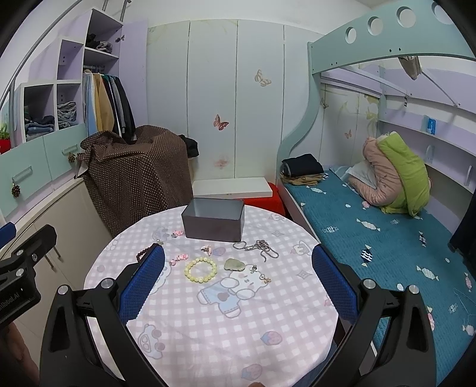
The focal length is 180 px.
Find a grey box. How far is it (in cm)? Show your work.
Position in the image: (208, 219)
Endpoints: (182, 217), (244, 221)
Span in the image = sqrt((244 - 182)**2 + (221 - 217)**2) = 62 px
Real span ~ 14.7 cm
Distance from the camera = focal length * real span / span in the image = 180 * 14.7 / 62 = 42.7 cm
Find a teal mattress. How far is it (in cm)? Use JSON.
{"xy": [375, 246], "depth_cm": 72.1}
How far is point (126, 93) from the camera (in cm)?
114.1
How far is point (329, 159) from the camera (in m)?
1.60
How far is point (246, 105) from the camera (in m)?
1.38
